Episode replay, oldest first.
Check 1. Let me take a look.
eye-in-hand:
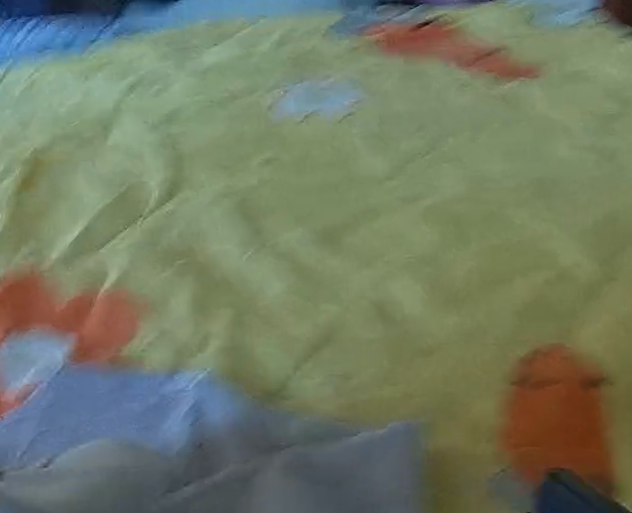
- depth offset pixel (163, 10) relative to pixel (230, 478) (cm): 123
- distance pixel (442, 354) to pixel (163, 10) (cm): 135
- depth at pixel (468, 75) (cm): 52
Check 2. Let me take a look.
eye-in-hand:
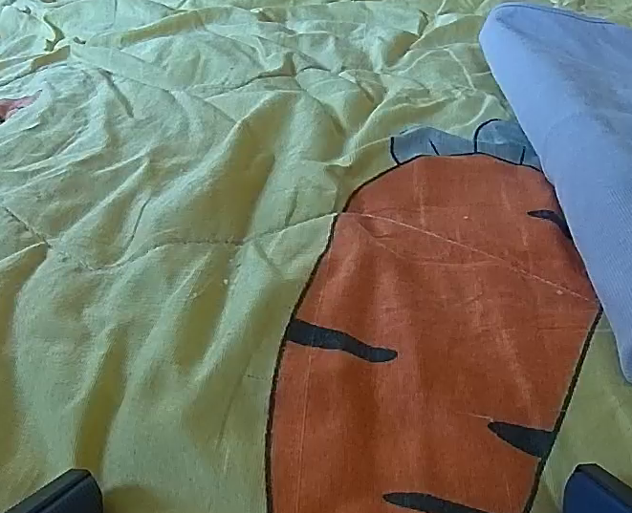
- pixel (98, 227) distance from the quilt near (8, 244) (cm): 3
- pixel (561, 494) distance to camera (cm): 15
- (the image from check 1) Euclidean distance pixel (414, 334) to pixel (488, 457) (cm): 7
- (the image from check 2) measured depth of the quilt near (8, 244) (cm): 23
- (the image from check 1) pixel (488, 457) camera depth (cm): 22
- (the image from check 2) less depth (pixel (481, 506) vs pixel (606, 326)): pixel (481, 506)
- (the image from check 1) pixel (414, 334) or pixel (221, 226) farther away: pixel (221, 226)
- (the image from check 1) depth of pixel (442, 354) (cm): 27
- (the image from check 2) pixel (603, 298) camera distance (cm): 19
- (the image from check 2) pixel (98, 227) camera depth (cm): 23
